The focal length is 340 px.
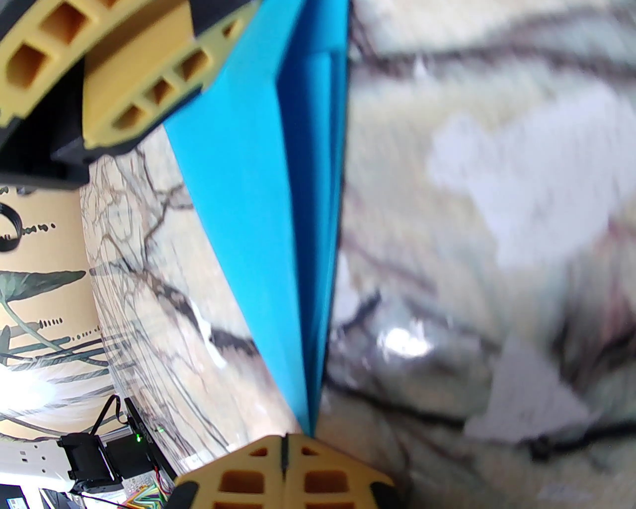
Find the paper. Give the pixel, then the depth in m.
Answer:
[278, 248], 0.075 m

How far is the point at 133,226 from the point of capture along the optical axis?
185mm

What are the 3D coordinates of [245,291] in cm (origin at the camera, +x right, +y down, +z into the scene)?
(-1.2, 0.9, 9.2)

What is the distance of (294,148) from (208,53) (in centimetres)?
4.0

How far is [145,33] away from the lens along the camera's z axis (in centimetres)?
6.7

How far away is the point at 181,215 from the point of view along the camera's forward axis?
124 mm

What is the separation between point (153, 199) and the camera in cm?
14.8

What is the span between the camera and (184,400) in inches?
7.04

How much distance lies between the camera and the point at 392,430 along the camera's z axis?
0.205ft

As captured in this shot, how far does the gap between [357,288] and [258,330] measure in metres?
0.04

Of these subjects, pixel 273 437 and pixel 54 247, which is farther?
pixel 54 247

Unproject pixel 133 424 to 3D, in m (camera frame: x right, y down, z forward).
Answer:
(-0.233, 0.251, 0.412)

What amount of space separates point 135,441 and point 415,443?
447 mm

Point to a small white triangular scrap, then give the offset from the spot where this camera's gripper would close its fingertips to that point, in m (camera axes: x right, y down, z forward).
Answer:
(527, 402), offset (0.036, -0.026, -0.051)

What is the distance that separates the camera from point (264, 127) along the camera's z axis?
0.231ft

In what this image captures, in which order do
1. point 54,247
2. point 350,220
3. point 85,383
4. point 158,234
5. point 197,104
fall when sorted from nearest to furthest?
point 350,220
point 197,104
point 158,234
point 54,247
point 85,383

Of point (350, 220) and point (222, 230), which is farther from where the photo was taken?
point (222, 230)

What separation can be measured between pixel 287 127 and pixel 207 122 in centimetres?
3.9

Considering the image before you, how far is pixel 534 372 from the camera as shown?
0.124 ft
